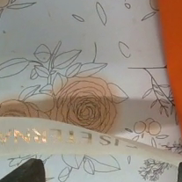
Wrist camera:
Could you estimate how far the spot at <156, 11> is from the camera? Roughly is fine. 21 cm
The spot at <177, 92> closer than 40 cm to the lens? yes
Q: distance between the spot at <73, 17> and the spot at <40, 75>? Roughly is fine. 4 cm
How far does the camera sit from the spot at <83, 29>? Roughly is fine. 20 cm
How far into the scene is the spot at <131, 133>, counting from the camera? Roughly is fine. 22 cm
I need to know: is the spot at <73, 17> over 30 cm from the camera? no
